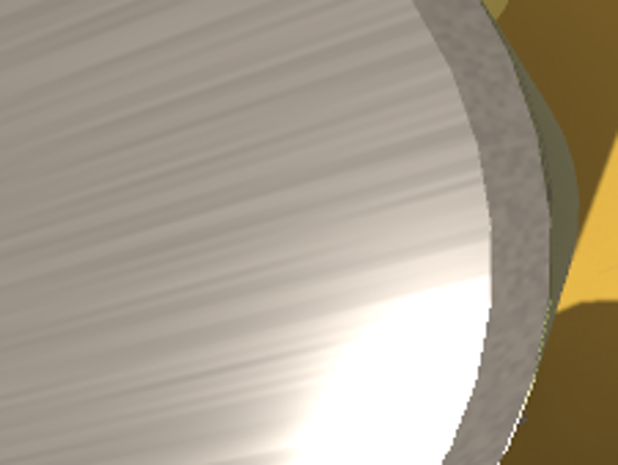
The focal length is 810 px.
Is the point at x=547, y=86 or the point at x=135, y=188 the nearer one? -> point at x=135, y=188
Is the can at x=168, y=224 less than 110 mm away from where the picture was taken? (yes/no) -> yes
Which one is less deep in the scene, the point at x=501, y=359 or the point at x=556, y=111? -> point at x=501, y=359
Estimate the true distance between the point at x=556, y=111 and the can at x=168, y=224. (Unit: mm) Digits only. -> 114
